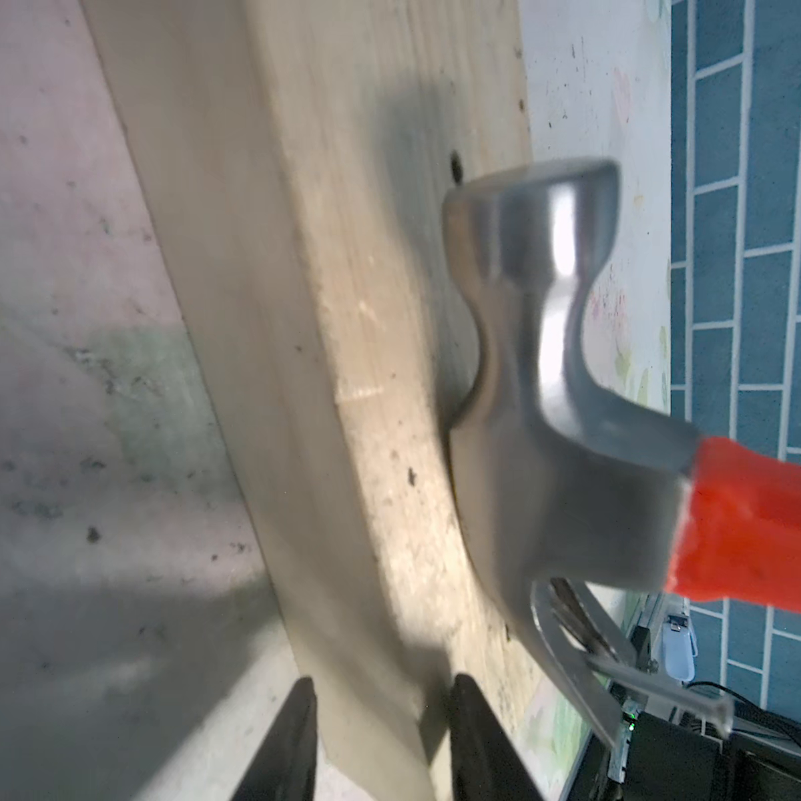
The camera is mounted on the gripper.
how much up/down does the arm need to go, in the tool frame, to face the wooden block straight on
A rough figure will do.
4 inches up relative to the gripper axis.
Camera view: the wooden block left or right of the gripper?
Pretty sure it's left.
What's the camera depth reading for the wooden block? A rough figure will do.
I'd estimate 2 inches.
